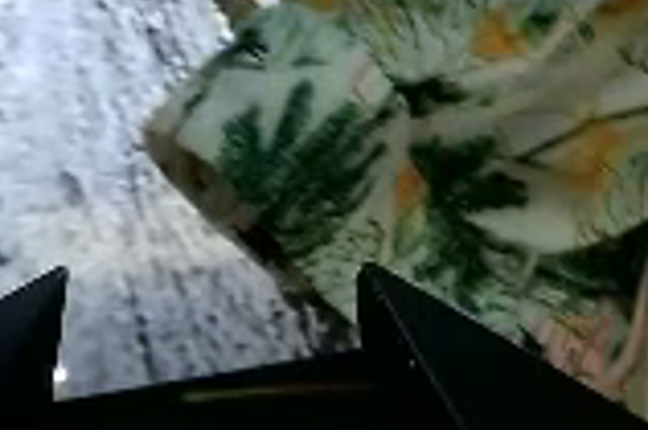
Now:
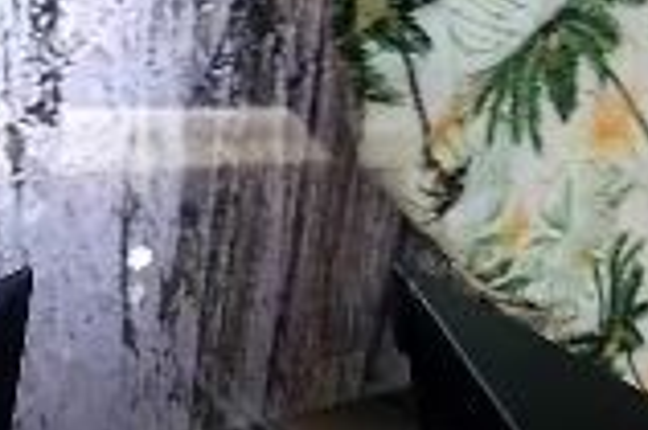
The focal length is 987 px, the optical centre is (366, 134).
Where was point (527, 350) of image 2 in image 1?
on the gripper
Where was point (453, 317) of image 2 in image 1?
on the gripper
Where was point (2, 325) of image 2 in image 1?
on the gripper
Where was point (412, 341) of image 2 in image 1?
on the gripper
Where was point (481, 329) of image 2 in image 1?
on the gripper
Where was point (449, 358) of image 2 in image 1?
on the gripper
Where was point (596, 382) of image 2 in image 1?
on the gripper
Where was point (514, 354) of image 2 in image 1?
on the gripper
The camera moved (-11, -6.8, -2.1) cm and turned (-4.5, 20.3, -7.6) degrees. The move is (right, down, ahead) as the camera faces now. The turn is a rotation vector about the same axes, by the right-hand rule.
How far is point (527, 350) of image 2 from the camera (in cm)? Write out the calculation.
Same point in image 1: it moves with the camera, so can't triangulate
Depth by eye ~ 12.7 cm
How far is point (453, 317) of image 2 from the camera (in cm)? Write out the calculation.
Same point in image 1: it moves with the camera, so can't triangulate
Depth by eye ~ 14.0 cm
